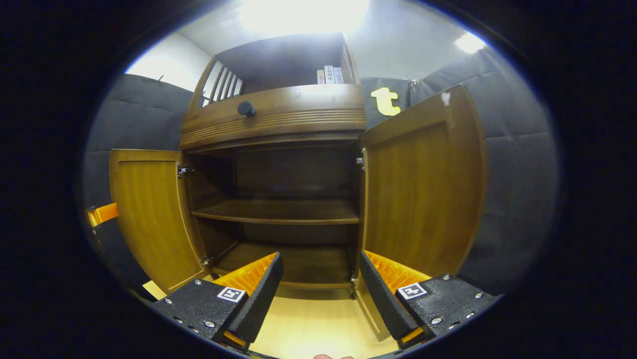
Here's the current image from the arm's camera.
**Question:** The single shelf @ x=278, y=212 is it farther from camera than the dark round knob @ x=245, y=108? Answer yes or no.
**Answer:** Yes

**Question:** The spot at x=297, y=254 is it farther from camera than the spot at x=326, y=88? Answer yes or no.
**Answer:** Yes

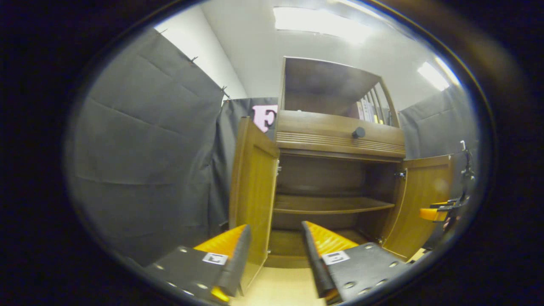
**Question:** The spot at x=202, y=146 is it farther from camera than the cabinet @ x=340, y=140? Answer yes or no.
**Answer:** Yes

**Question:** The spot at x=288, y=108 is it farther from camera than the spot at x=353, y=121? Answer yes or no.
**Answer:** Yes

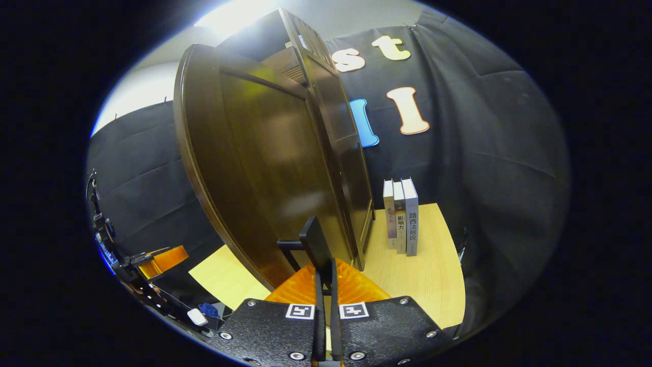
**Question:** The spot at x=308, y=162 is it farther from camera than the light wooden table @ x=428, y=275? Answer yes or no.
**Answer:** No

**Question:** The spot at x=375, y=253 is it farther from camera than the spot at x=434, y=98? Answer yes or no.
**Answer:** No

